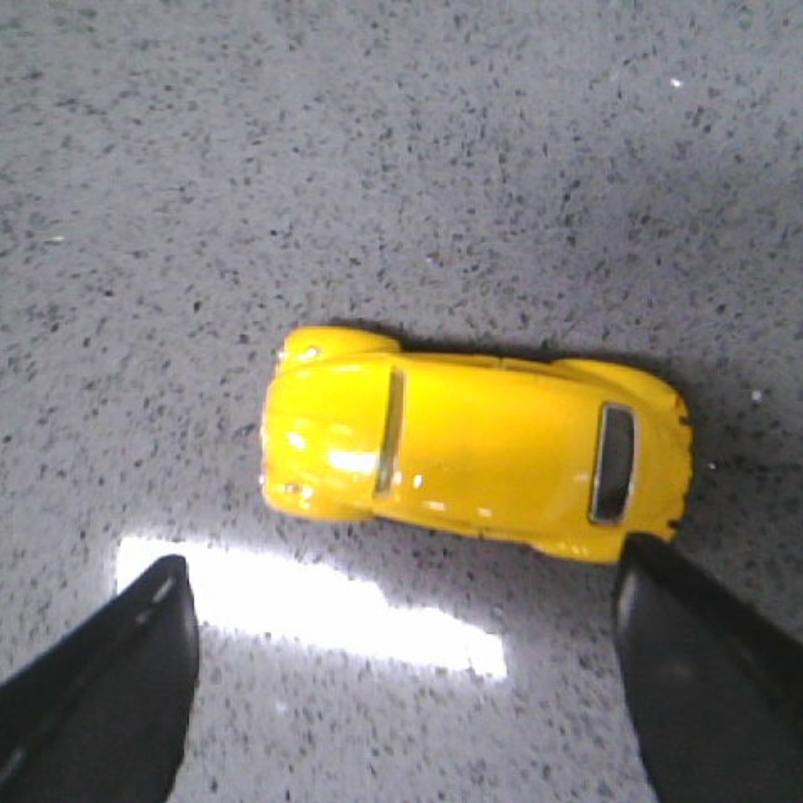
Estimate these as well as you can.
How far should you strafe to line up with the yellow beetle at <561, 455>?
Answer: 32 mm right
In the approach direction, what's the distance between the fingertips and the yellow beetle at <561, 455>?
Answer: 64 mm
